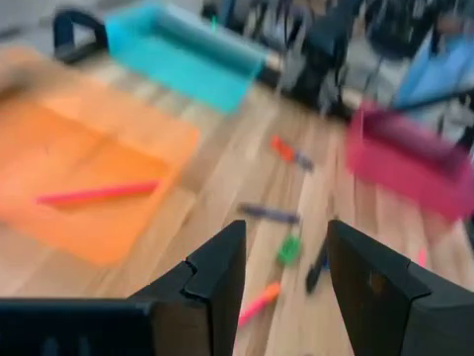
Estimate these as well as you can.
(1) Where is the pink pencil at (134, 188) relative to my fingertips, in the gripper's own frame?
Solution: 16.4 cm to the left, 8.3 cm down, 25.9 cm forward
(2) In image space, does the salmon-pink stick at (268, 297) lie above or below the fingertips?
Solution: Below
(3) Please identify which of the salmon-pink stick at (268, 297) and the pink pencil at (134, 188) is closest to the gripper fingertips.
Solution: The salmon-pink stick
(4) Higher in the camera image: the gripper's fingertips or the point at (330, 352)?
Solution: The gripper's fingertips
